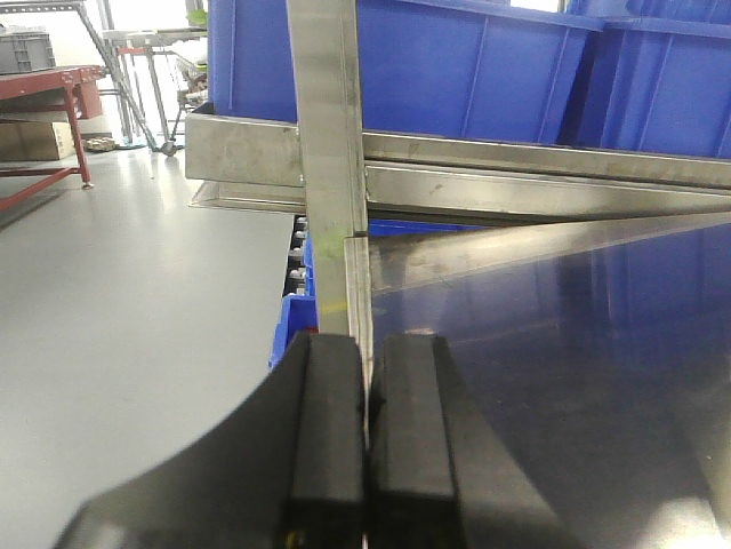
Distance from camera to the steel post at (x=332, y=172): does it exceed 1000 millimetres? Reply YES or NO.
NO.
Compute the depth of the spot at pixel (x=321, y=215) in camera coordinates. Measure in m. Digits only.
0.576
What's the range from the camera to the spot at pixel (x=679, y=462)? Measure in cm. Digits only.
27.1
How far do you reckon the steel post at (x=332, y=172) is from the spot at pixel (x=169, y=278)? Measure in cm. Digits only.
178.6
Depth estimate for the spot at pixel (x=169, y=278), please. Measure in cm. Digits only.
219.9
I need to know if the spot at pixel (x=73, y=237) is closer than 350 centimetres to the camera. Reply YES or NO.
YES.
